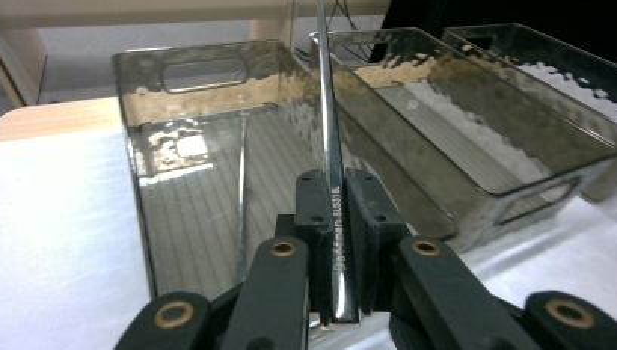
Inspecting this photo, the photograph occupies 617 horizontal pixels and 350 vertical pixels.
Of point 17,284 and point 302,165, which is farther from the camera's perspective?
point 302,165

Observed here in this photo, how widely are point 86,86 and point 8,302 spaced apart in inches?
65.52

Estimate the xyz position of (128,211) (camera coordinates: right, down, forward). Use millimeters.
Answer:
(-139, 29, 252)

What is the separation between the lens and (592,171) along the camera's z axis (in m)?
0.246

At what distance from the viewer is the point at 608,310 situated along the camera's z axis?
0.779 ft

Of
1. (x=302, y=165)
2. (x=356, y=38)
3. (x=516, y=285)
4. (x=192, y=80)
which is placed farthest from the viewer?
(x=356, y=38)

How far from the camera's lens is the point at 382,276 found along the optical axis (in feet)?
0.261

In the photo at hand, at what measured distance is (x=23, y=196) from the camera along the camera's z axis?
251 millimetres

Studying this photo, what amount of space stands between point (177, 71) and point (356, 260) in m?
0.305

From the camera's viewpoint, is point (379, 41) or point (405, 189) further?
point (379, 41)

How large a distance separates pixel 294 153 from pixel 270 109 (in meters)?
0.079

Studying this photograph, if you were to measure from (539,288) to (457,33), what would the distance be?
34.0 cm

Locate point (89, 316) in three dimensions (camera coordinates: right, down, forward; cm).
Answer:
(-13.1, 8.4, 19.4)

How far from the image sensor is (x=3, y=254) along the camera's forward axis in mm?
217

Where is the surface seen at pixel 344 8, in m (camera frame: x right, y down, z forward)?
(0.178, -0.821, 1.602)

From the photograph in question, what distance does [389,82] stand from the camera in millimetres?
450

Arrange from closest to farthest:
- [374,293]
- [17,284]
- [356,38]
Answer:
[374,293] < [17,284] < [356,38]

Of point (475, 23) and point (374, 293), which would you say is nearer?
point (374, 293)

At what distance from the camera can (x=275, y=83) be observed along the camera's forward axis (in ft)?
1.175

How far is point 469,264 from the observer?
0.253m

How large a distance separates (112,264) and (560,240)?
35.6 cm

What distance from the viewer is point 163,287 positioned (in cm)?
20.9

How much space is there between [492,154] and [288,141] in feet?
0.728
